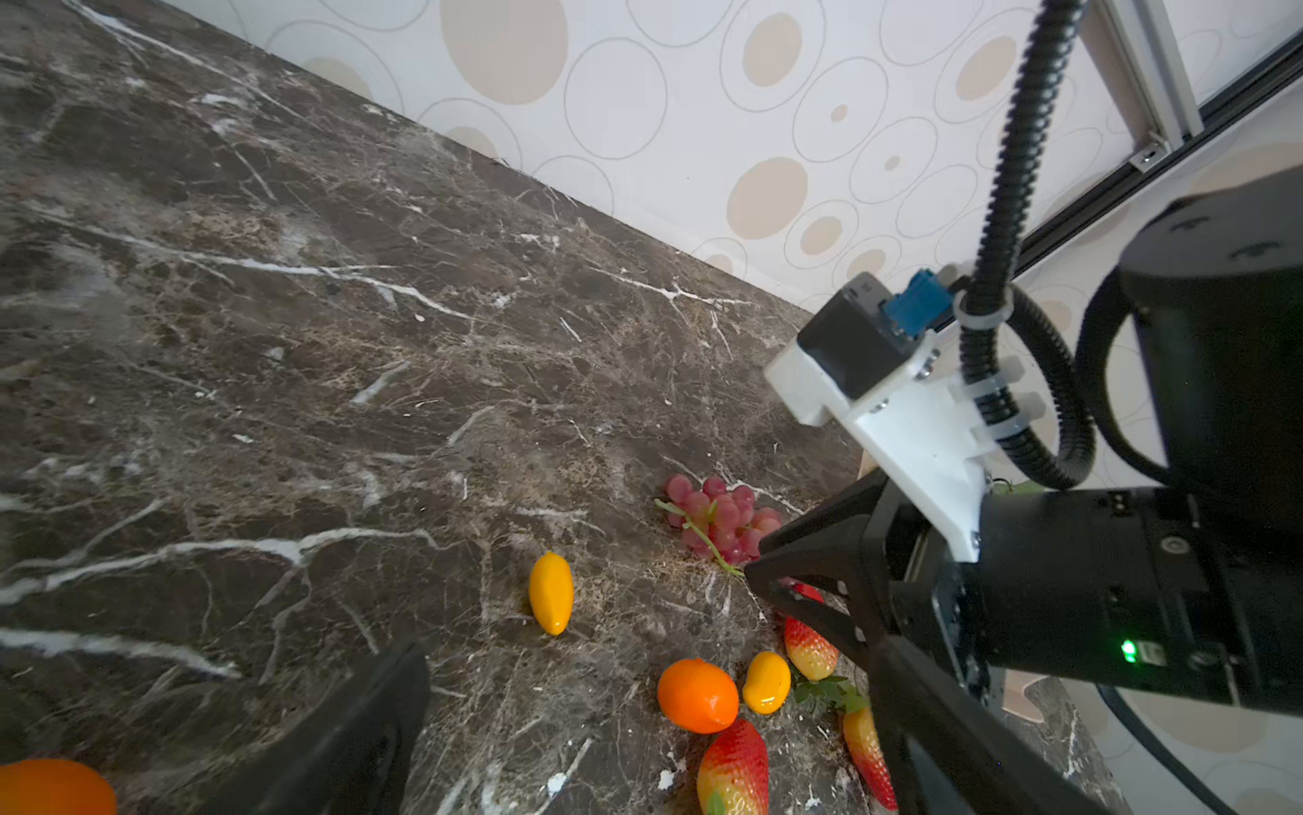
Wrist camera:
> What camera-frame translation would place the yellow-orange oval fruit at (x=550, y=578) exactly where the orange at (x=694, y=689) is (left/right, up/down, forward/back)? In cm, please. Count right and down and forward as positive. Return JSON.
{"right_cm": 7.7, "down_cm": 5.5, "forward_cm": 0.1}
> Quick one: the orange at (x=694, y=689) wider than 3 centimeters? Return JSON.
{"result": true}
